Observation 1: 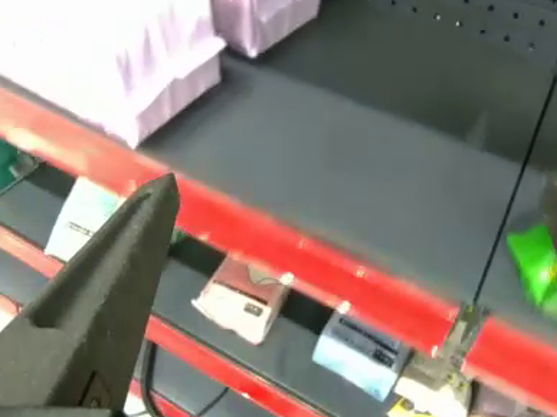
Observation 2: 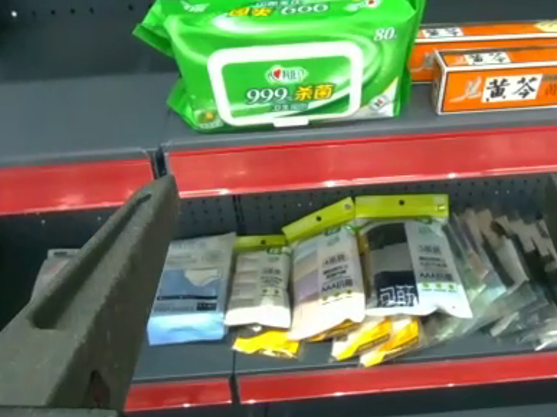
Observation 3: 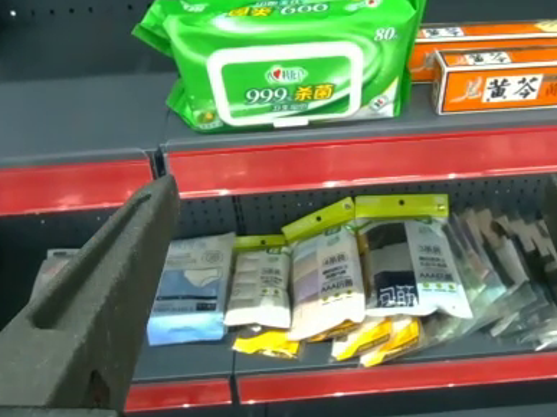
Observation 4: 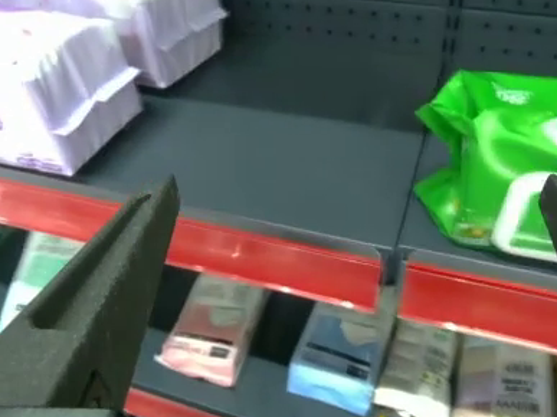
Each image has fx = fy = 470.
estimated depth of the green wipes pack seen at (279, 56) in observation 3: 345 mm
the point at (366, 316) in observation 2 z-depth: 677 mm
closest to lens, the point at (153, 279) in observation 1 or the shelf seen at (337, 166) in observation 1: the point at (153, 279) in observation 1
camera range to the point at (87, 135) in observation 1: 381 mm
